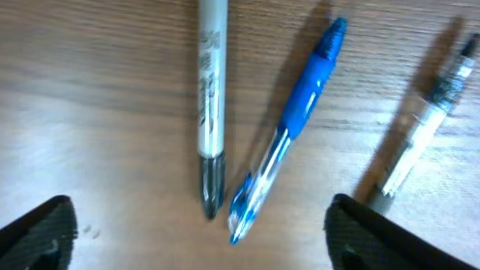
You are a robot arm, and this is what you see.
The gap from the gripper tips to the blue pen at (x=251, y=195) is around 84 mm.
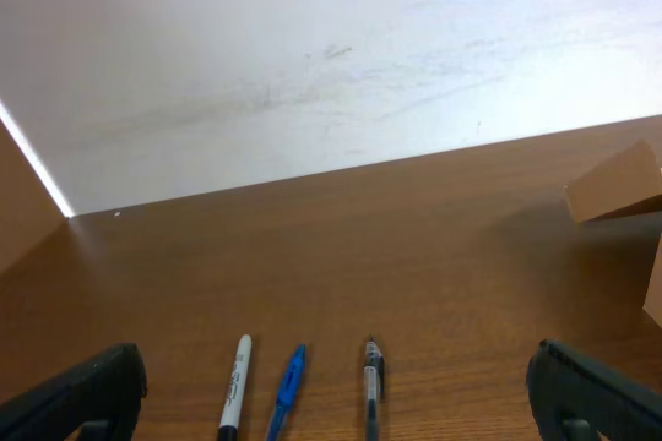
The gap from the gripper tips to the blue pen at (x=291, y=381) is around 210 mm.
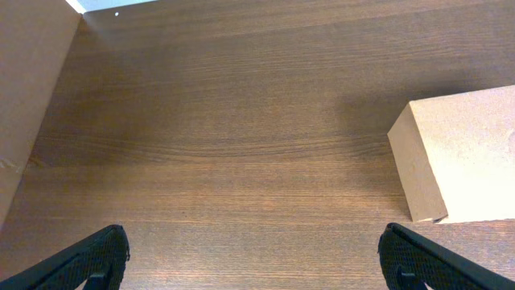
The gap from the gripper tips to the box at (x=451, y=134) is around 286 mm.
